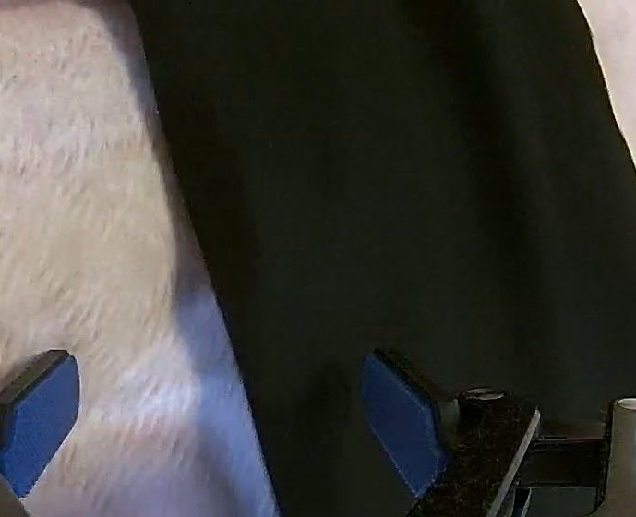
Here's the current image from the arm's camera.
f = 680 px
Looking through the camera, the point at column 584, row 466 is about 91 millimetres away.
The camera's distance to the point at column 0, row 407 comes out to 93 millimetres.
Of the point at column 585, row 465 and the point at column 348, row 409, the more remote from the camera is the point at column 348, row 409.
The actual distance between the point at column 0, row 407 and the point at column 584, row 466 is close to 86 millimetres.
In the real scene, the point at column 585, row 465 and the point at column 348, row 409 are separated by 91 millimetres, point to point.
